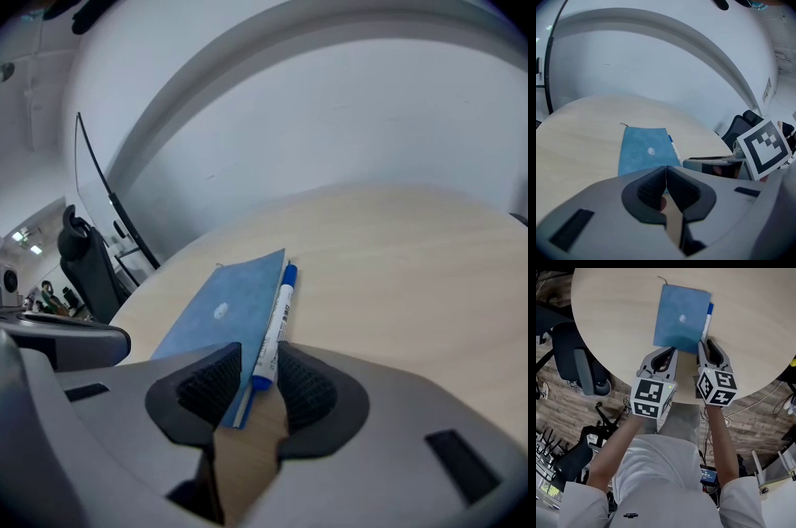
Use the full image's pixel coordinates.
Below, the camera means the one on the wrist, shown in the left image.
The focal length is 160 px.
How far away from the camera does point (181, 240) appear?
1225 mm

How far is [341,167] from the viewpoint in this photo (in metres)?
0.571

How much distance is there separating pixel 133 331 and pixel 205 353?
28.8cm

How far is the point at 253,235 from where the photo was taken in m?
0.419

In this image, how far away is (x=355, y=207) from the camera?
0.332 m

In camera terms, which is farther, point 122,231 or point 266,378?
point 122,231

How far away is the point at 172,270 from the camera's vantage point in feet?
1.499

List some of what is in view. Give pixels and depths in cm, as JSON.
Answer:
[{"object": "pen", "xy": [278, 320], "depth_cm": 14.7}]

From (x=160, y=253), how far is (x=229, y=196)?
1.142 meters

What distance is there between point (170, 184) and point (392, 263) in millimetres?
1235

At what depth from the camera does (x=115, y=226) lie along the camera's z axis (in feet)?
2.232

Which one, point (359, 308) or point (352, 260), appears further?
point (352, 260)

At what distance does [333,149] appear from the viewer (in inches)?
21.30

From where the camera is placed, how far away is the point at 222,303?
204mm

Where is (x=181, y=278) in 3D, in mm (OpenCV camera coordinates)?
(-212, 36, 368)

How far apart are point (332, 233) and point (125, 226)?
948 millimetres

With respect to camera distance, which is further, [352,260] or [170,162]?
[170,162]

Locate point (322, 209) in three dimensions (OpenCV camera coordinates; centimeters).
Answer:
(15.7, -14.5, 39.5)
